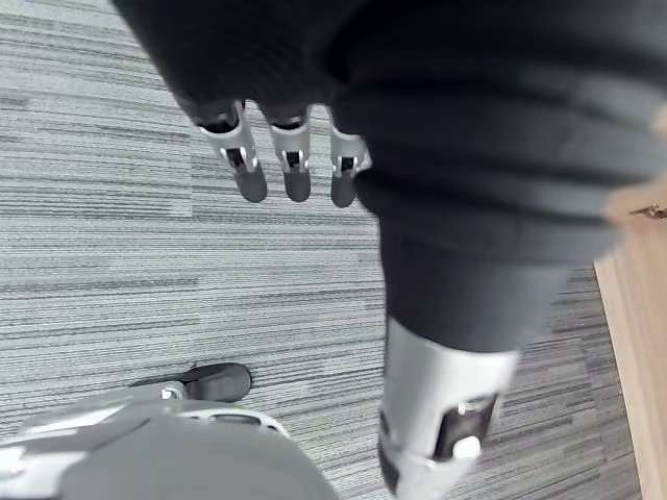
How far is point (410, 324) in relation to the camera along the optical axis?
0.068 metres

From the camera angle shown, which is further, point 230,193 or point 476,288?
point 230,193

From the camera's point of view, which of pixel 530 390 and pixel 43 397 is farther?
pixel 530 390

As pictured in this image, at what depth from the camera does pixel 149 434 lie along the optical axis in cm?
12.5

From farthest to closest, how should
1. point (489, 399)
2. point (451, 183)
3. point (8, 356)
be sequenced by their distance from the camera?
point (8, 356) → point (489, 399) → point (451, 183)

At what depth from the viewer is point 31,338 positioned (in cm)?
48.1

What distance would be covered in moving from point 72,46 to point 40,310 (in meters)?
0.486

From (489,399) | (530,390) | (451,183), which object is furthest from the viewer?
(530,390)

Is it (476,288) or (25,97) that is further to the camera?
(25,97)

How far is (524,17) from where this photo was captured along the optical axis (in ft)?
0.111

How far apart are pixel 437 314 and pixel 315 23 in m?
0.053

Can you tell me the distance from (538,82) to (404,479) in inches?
3.96

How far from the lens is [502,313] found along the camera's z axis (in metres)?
0.063

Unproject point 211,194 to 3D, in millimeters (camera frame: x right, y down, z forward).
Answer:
(-251, -121, 606)

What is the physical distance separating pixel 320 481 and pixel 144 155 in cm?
64.1

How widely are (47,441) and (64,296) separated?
515mm

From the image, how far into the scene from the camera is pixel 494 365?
0.071 metres

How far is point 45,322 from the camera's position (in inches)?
19.31

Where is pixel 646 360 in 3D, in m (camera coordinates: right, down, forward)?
(0.793, 0.271, 0.814)

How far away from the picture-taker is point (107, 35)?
1.984 ft

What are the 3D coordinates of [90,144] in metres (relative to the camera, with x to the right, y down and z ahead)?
(-0.446, -0.200, 0.559)

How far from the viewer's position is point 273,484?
0.108m

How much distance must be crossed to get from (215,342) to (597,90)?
1.982 ft
